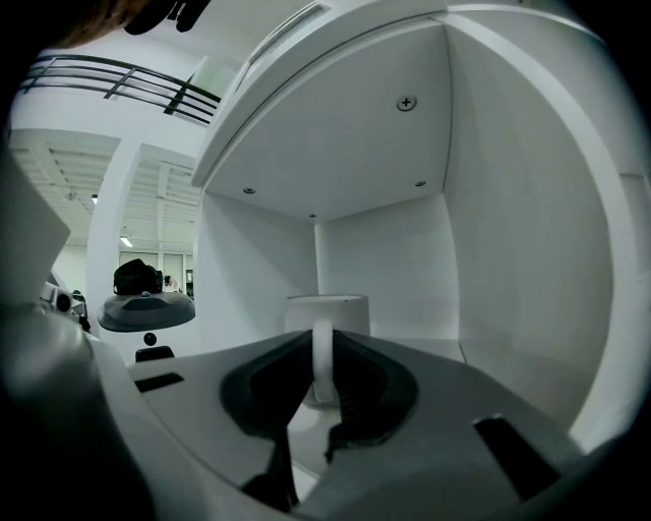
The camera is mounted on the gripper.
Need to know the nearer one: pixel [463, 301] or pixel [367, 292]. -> Pixel [463, 301]
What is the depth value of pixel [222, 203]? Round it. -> 17 centimetres
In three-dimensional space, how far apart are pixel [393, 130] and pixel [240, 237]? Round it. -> 21 centimetres
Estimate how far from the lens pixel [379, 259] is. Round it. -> 26 centimetres
